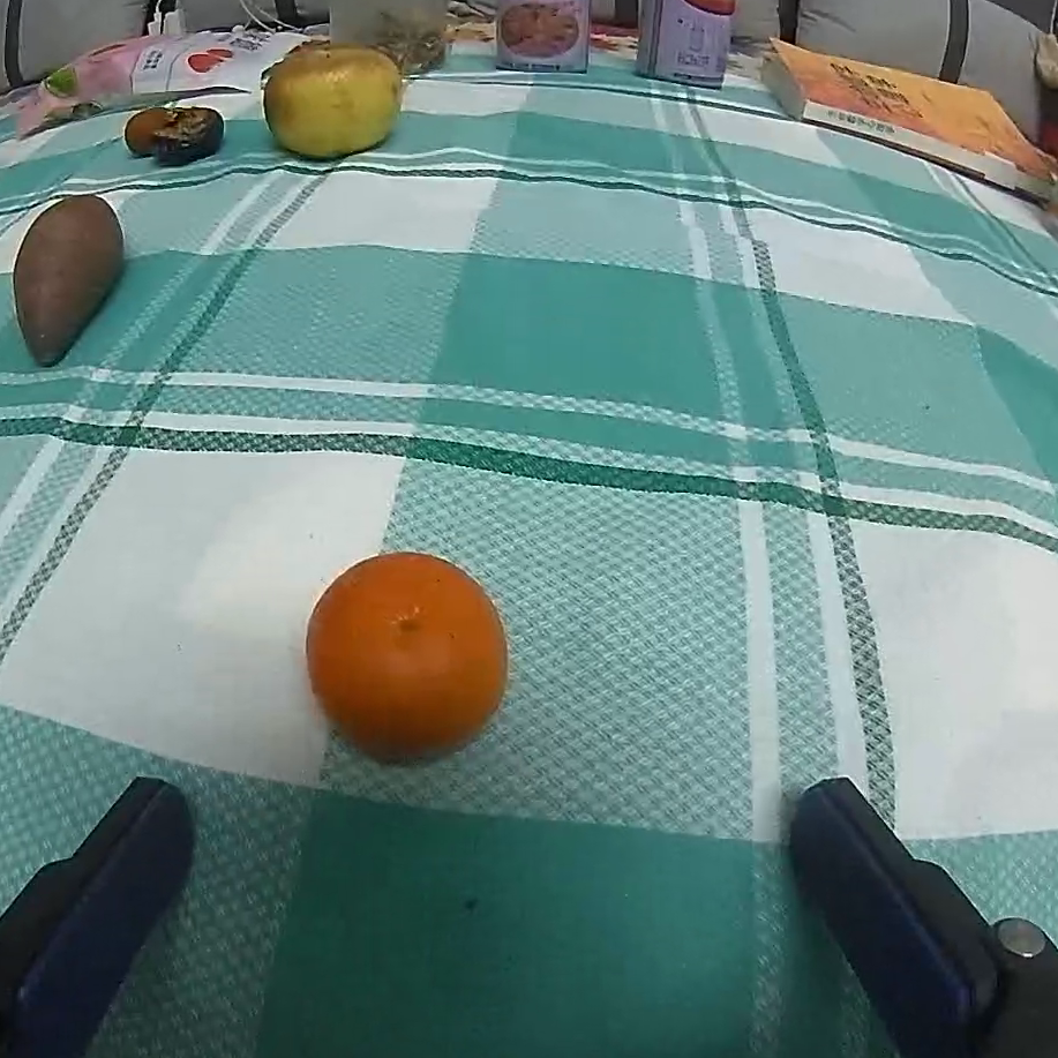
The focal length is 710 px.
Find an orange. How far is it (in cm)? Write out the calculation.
Pixel: (406, 655)
Edges: (384, 553), (430, 757)
Apparent span = √((430 − 384)² + (757 − 553)²) = 209 px
Real span ≈ 3.3 cm
Depth = focal length × real span ÷ apparent span = 710 × 3.3 ÷ 209 = 11.2 cm
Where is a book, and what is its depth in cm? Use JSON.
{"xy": [906, 105], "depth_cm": 35.0}
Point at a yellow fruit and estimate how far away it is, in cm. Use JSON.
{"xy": [331, 99], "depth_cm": 24.8}
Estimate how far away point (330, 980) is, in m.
0.093
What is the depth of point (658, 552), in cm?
14.2
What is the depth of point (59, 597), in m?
0.133
